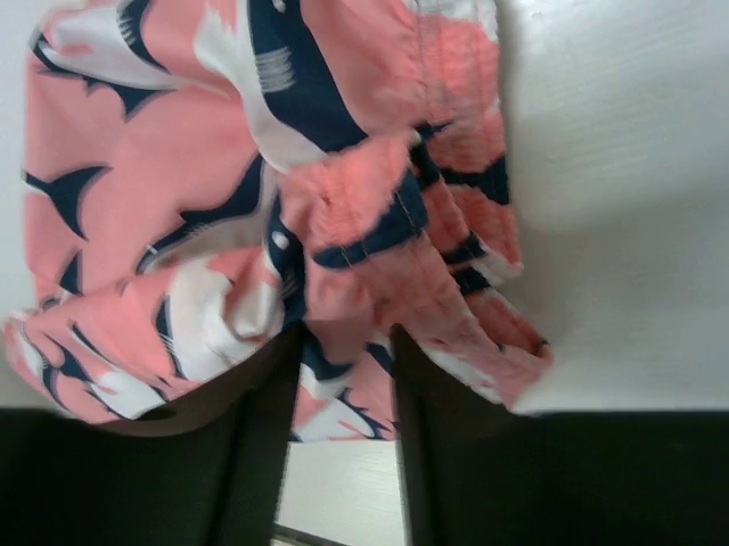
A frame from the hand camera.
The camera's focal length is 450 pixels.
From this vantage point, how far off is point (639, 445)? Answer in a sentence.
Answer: Seen from the camera, point (639, 445) lies at a depth of 3.1 cm.
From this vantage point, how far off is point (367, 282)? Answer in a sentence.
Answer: Seen from the camera, point (367, 282) lies at a depth of 14.1 cm.
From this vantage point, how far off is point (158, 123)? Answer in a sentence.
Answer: Seen from the camera, point (158, 123) lies at a depth of 20.9 cm.
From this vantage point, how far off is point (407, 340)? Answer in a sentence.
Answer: Seen from the camera, point (407, 340) lies at a depth of 12.4 cm.
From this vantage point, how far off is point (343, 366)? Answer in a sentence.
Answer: Seen from the camera, point (343, 366) lies at a depth of 16.4 cm.
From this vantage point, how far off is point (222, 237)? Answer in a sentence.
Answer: Seen from the camera, point (222, 237) lies at a depth of 22.9 cm.
